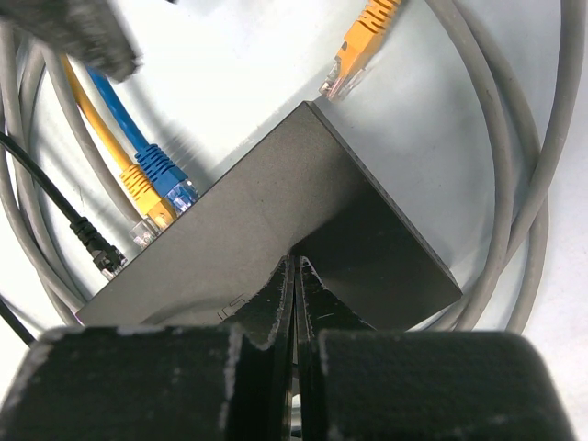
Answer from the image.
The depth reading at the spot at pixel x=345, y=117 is 6.2 inches.
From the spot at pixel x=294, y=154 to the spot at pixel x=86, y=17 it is 3.0 inches.
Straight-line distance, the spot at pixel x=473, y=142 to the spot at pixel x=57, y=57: 7.6 inches.
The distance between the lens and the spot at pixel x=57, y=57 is 6.6 inches.
